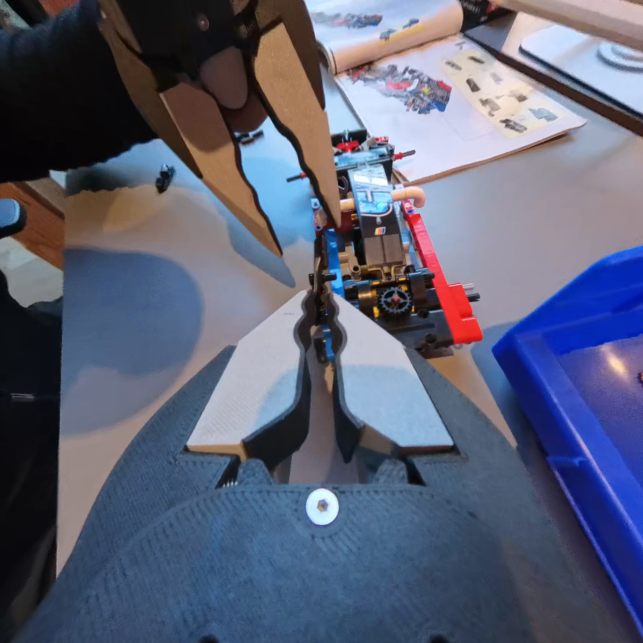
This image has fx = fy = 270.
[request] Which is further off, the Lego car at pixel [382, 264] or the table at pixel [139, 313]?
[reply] The table.
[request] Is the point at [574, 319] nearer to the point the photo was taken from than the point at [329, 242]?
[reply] Yes.
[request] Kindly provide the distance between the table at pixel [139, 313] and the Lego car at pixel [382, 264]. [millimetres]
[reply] Approximately 223 mm.
